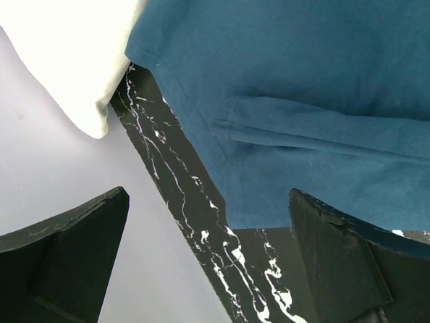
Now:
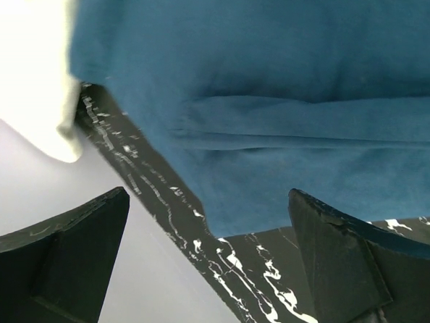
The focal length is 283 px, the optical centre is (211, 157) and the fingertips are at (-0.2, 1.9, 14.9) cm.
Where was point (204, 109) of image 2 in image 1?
[250, 105]
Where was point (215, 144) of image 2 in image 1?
[254, 138]
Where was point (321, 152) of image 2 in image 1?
[349, 159]
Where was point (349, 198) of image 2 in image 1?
[366, 205]
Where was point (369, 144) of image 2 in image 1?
[396, 157]
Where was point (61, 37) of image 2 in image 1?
[127, 21]
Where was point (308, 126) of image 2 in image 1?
[344, 133]
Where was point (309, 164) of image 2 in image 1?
[335, 169]
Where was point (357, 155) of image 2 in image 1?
[382, 166]
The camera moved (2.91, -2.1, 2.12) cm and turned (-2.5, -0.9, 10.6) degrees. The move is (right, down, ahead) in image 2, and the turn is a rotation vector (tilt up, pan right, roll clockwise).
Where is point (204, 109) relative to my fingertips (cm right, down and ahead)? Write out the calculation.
In image 1: (250, 105)
Lens distortion: small
Corrected for the turn = (250, 105) rotated by (2.5, 0.9, -10.6) degrees = (243, 85)
Parallax in x = 243 - 204 = 39 px
Pixels from centre = 243 - 211 = 32 px
Depth = (focal length * move right - pixels from centre * move ahead) / parallax = (283 * 2.91 - 32 * 2.12) / 39 = (823.53 - 67.84) / 39 = 755.69 / 39 = 19.4 cm
Right of the camera = (x - centre x) * depth / focal length = (204 - 211) * 19.4 / 283 = -0.5 cm
Down from the camera = (y - centre y) * depth / focal length = (109 - 157) * 19.4 / 283 = -3.3 cm
Offset = (right, down, depth) - fingertips = (-0.5, -3.3, 19.4) - (-0.2, 1.9, 14.9) = (-0.3, -5.2, 4.5) cm
If I closed now, would that point be between the fingertips? no
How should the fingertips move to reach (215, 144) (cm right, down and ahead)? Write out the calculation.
In image 1: (254, 138)
Lens distortion: small
Corrected for the turn = (254, 138) rotated by (2.5, 0.9, -10.6) degrees = (253, 117)
Parallax in x = 253 - 215 = 38 px
Pixels from centre = 253 - 211 = 42 px
Depth = (focal length * move right - pixels from centre * move ahead) / parallax = (283 * 2.91 - 42 * 2.12) / 38 = (823.53 - 89.04) / 38 = 734.49 / 38 = 19.3 cm
Right of the camera = (x - centre x) * depth / focal length = (215 - 211) * 19.3 / 283 = 0.3 cm
Down from the camera = (y - centre y) * depth / focal length = (144 - 157) * 19.3 / 283 = -0.9 cm
Offset = (right, down, depth) - fingertips = (0.3, -0.9, 19.3) - (-0.2, 1.9, 14.9) = (0.5, -2.8, 4.4) cm
If I closed now, would that point be between the fingertips? no
